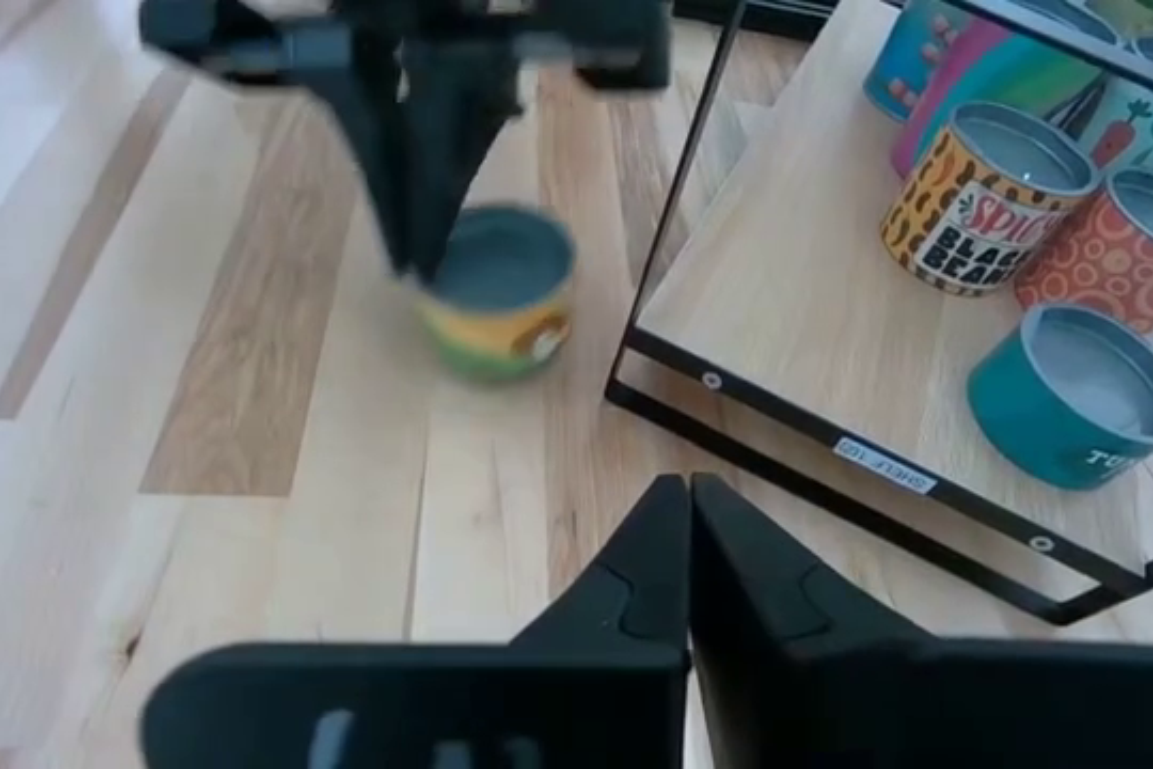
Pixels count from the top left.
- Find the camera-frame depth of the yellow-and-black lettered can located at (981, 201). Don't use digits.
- Twenty-eight centimetres
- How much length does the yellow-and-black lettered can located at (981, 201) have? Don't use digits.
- Nine centimetres
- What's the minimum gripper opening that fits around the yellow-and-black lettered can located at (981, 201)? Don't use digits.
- Six centimetres
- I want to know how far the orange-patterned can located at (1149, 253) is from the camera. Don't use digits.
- Twenty-seven centimetres
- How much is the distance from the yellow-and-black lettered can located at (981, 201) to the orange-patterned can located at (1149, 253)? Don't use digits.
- Seven centimetres
